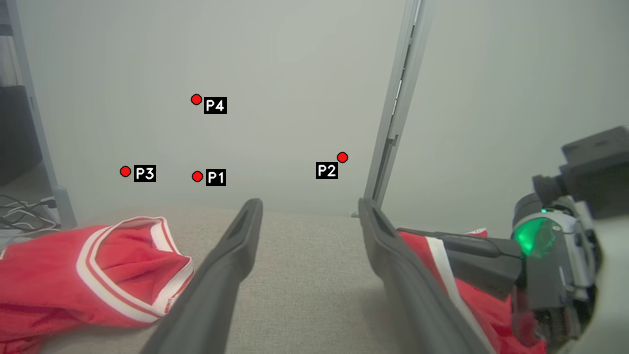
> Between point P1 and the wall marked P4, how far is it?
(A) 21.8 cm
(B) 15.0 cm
(A) 21.8 cm
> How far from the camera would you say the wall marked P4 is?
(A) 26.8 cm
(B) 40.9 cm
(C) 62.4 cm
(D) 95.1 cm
(C) 62.4 cm
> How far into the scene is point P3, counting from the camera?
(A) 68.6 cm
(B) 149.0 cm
(A) 68.6 cm
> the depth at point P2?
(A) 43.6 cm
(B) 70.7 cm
(B) 70.7 cm
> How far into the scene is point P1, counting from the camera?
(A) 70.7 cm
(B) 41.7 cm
(A) 70.7 cm
